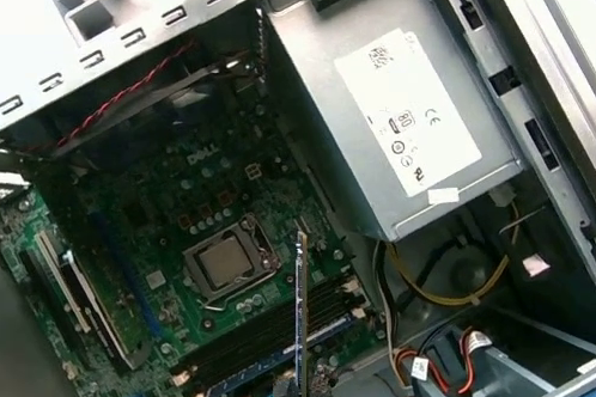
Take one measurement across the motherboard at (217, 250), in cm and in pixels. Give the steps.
Physical size ≈ 24.6 cm
Opposite edges: (45, 335), (320, 200)
Size in pixels = √((320 − 45)² + (335 − 200)²) = 306 px
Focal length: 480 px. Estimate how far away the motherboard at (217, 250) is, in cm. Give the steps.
Distance from the camera = focal length × physical size ÷ size in pixels = 480 × 24.6 ÷ 306 = 38.6 cm
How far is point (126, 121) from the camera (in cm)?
25.8
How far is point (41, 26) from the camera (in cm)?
39.0
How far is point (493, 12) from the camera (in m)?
0.226
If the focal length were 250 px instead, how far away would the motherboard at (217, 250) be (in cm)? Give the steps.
Distance from the camera = focal length × physical size ÷ size in pixels = 250 × 24.6 ÷ 306 = 20.1 cm
